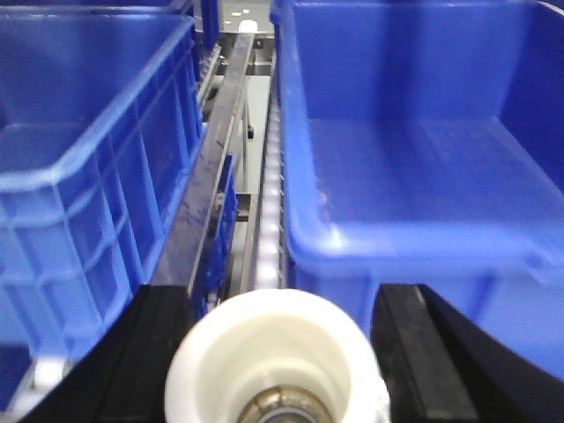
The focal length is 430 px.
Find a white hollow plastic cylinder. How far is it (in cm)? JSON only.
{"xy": [269, 338], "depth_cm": 10.9}
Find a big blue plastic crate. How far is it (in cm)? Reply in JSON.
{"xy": [108, 218], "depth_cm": 31.8}
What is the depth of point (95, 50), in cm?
60.9
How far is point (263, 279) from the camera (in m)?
0.403
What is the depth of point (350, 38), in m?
0.598
